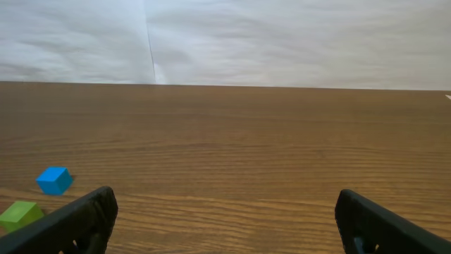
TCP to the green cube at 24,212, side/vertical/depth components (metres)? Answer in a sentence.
In the tool frame, the green cube at 24,212 is offset from the fingertips by 0.230 metres left, 0.133 metres down and 0.107 metres forward.
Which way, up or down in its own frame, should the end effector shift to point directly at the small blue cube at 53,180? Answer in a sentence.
To aim directly at the small blue cube at 53,180, the end effector must shift, in its own frame, down.
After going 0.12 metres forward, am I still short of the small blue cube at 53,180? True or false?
True.
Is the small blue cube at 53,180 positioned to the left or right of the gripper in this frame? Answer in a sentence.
To line up with the small blue cube at 53,180, the gripper must shift left.
